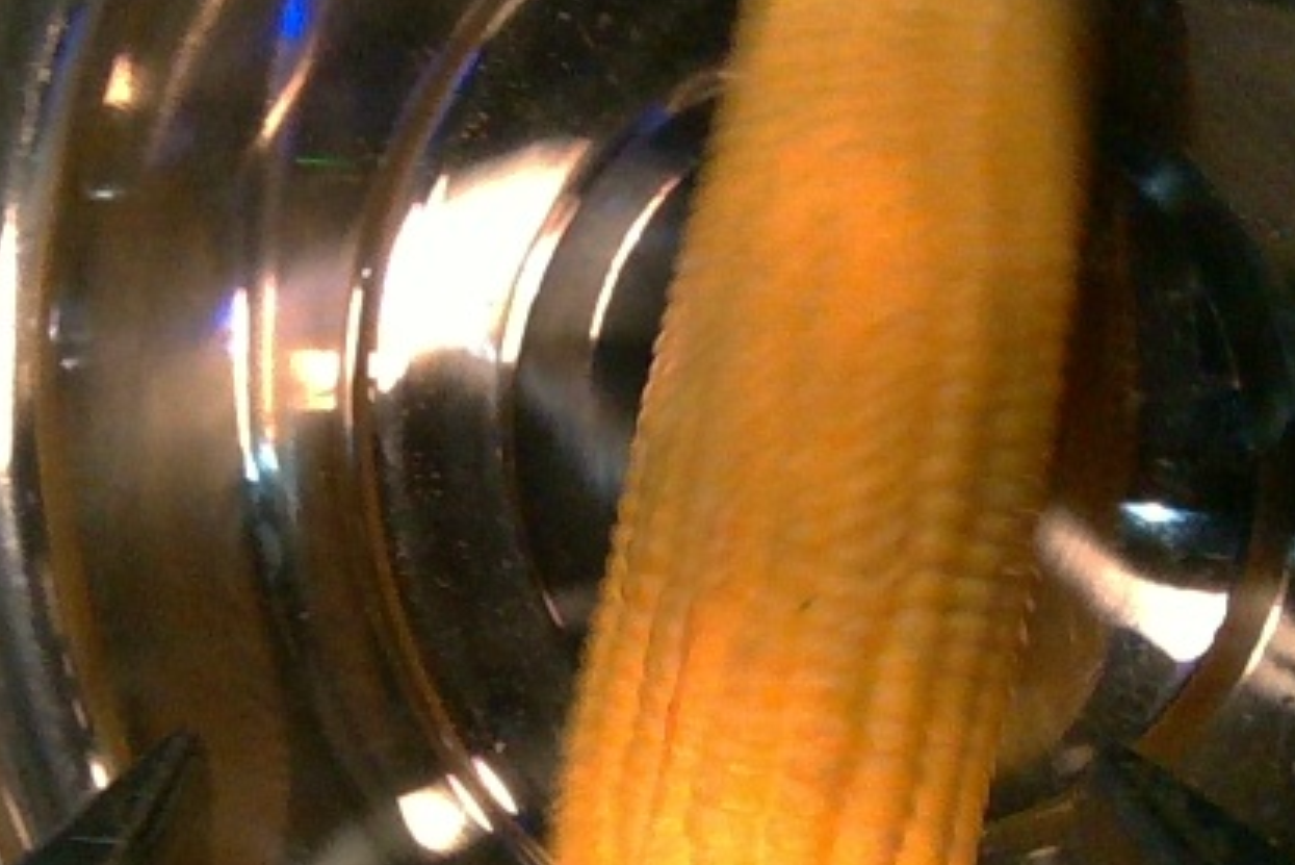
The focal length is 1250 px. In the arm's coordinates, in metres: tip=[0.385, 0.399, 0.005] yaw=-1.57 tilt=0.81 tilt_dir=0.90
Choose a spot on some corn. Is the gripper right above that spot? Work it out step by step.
Corn: at (853, 491)
Going straight down, the gripper lands at: (878, 691)
Offset right in the picture ≈ -0.004 m
Offset up in the picture ≈ 0.021 m
Picture right, in the arm's axes = (cos(yaw), sin(yaw)) = (cos(-1.57), sin(-1.57)) = (0.001, -1.000)
Picture up, in the arm's axes = (-sin(yaw), cos(yaw)) = (1.000, 0.001)
Move = offset right · picture right + offset up · picture up = -0.004 · (0.001, -1.000) + 0.021 · (1.000, 0.001) = (0.021, 0.004) m
New position = tip + move = (0.385, 0.399) + (0.021, 0.004) = (0.406, 0.403) m
Distance to move = √(0.021² + 0.004²) = 0.021 m
Lined up (within 0.02 m)? 0.021 ≥ 0.02, so no
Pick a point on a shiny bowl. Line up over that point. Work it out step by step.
Shiny bowl: at (170, 363)
Going straight down, the gripper lands at: (878, 691)
Offset right in the picture ≈ -0.134 m
Offset up in the picture ≈ 0.038 m
Picture right, in the arm's axes = (cos(yaw), sin(yaw)) = (cos(-1.57), sin(-1.57)) = (0.001, -1.000)
Picture up, in the arm's axes = (-sin(yaw), cos(yaw)) = (1.000, 0.001)
Move = offset right · picture right + offset up · picture up = -0.134 · (0.001, -1.000) + 0.038 · (1.000, 0.001) = (0.038, 0.134) m
New position = tip + move = (0.385, 0.399) + (0.038, 0.134) = (0.423, 0.533) m
Distance to move = √(0.038² + 0.134²) = 0.139 m
Already lined up (within 0.02 m)? 0.139 ≥ 0.02, so no
